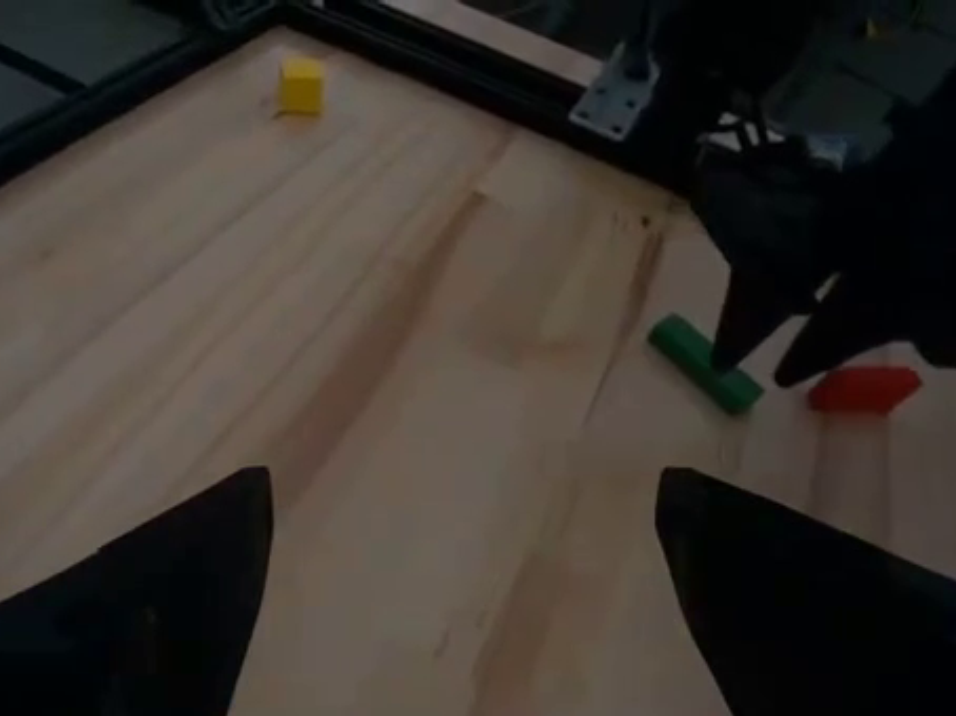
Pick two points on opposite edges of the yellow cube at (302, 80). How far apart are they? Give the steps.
Actual size ≈ 4.1 cm
Endpoints: (302, 57), (302, 112)
Size in the image = 112 − 57 = 55 px
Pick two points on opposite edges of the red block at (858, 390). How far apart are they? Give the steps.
Actual size ≈ 6.2 cm
Endpoints: (811, 390), (914, 390)
Size in the image = 914 − 811 = 103 px
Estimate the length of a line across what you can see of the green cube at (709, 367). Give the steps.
Actual size ≈ 7.5 cm
Endpoints: (660, 323), (750, 405)
Size in the image = √((750 − 660)² + (405 − 323)²) = 122 px
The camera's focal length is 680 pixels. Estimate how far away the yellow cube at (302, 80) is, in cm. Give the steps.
Depth = focal length × actual size ÷ size in the image = 680 × 4.1 ÷ 55 = 50.7 cm
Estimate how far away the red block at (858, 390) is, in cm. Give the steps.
Depth = focal length × actual size ÷ size in the image = 680 × 6.2 ÷ 103 = 40.9 cm
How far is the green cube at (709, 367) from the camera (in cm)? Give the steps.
Depth = focal length × actual size ÷ size in the image = 680 × 7.5 ÷ 122 = 41.8 cm
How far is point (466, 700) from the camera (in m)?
0.289
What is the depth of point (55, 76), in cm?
195.2
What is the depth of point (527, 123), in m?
0.591
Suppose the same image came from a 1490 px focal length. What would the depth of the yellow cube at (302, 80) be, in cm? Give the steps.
Depth = focal length × actual size ÷ size in the image = 1490 × 4.1 ÷ 55 = 111.1 cm
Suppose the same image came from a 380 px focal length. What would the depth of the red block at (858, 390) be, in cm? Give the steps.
Depth = focal length × actual size ÷ size in the image = 380 × 6.2 ÷ 103 = 22.9 cm
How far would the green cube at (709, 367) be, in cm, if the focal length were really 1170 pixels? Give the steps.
Depth = focal length × actual size ÷ size in the image = 1170 × 7.5 ÷ 122 = 71.9 cm
